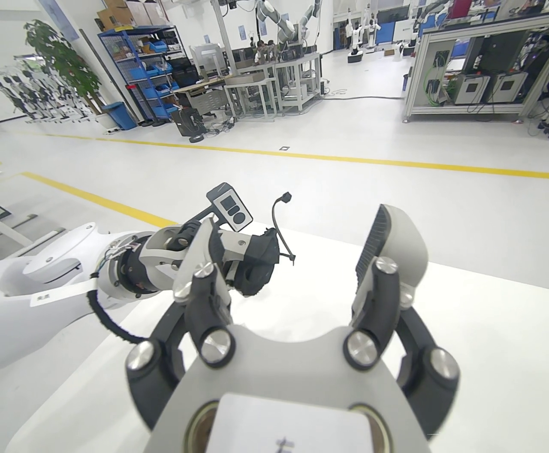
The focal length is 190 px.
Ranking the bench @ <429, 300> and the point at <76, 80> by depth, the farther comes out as the point at <76, 80>.
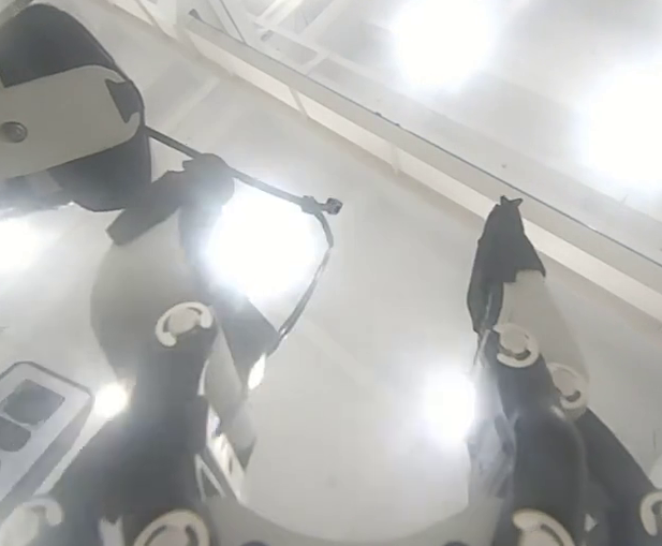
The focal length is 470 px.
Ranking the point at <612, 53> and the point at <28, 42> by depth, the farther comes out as the point at <612, 53>.
